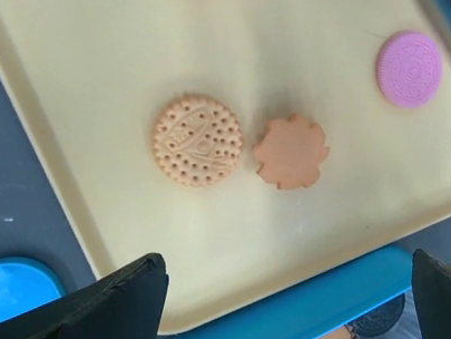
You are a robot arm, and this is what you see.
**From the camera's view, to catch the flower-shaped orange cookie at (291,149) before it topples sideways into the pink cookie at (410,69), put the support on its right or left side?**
right

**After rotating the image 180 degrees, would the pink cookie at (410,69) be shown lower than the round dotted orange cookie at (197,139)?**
yes

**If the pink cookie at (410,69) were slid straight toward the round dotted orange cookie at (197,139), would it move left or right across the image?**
left

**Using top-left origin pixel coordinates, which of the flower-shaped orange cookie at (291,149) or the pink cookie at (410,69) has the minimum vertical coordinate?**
the pink cookie

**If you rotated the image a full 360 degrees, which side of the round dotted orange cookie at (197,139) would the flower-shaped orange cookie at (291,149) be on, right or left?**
right

